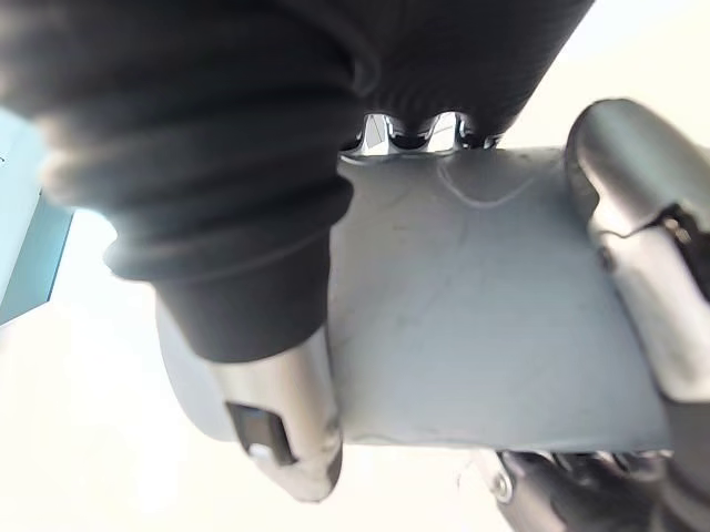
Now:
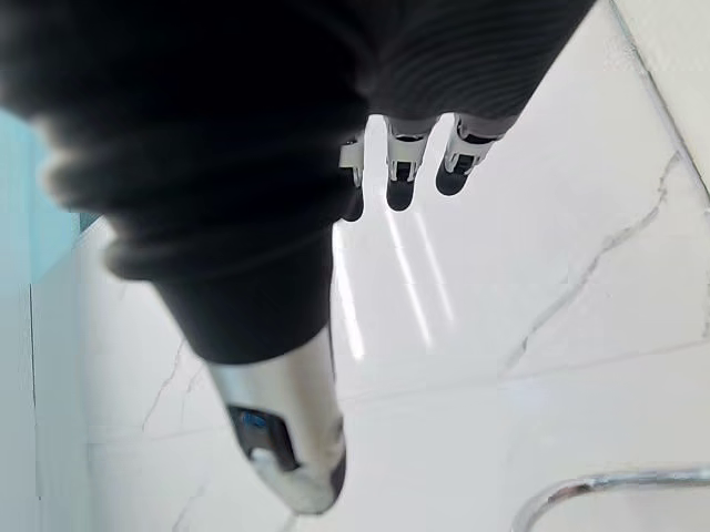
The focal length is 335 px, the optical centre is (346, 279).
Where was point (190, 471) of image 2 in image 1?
out of view
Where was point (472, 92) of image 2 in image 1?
on the gripper
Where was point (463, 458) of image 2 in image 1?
out of view
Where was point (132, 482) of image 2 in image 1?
out of view
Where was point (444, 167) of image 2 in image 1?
moved
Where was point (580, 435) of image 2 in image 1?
out of view
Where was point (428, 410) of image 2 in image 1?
out of view
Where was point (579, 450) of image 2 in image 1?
out of view
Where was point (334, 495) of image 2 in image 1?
on the gripper
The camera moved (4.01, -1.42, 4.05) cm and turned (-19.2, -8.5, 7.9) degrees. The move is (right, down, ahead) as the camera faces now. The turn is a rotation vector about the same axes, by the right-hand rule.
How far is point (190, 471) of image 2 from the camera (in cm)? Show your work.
In image 1: out of view, so can't triangulate
Depth by eye ≈ 72.8 cm
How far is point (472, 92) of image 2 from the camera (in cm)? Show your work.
In image 1: it moves with the camera, so can't triangulate
Depth by eye ≈ 6.9 cm
